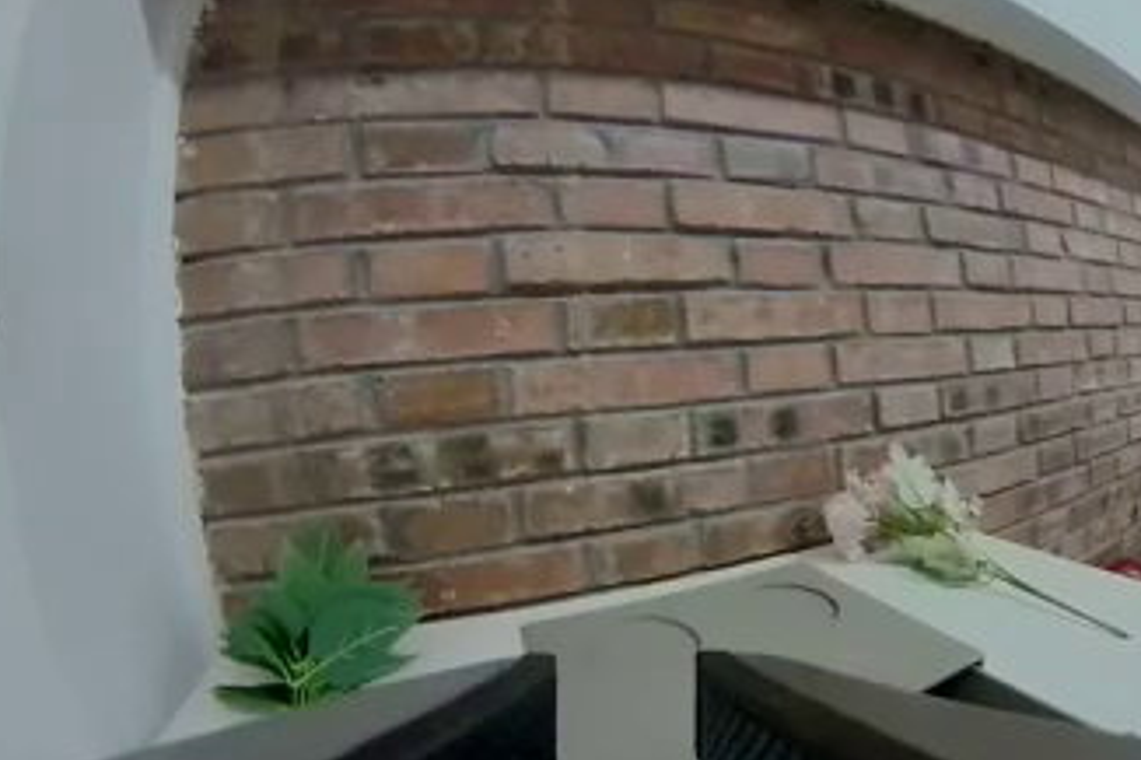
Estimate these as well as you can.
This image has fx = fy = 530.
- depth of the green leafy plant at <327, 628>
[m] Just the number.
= 0.322
